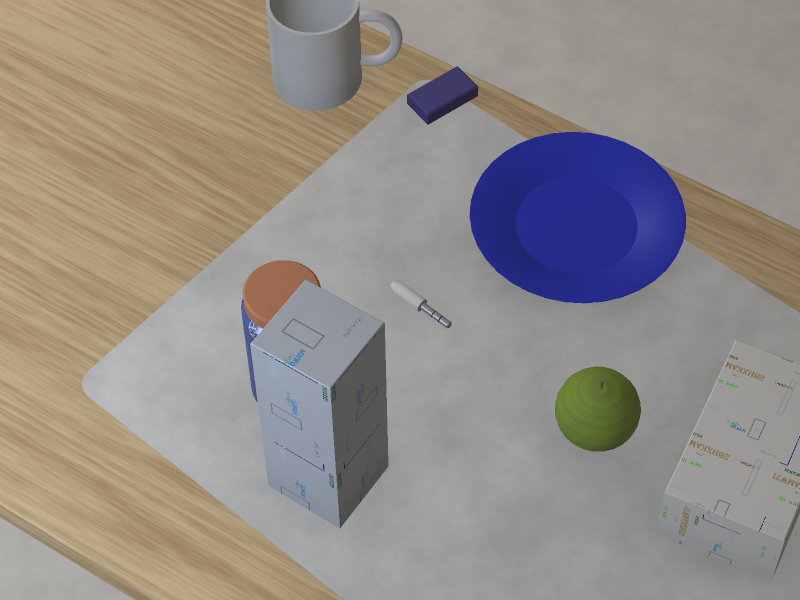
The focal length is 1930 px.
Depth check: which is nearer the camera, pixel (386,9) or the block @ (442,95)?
block @ (442,95)

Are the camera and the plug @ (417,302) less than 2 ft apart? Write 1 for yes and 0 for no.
0

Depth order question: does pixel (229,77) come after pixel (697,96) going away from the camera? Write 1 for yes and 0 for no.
0

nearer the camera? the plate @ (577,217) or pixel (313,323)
pixel (313,323)

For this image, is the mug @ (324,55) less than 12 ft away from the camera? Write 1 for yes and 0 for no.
1

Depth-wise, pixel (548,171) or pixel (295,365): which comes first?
pixel (295,365)

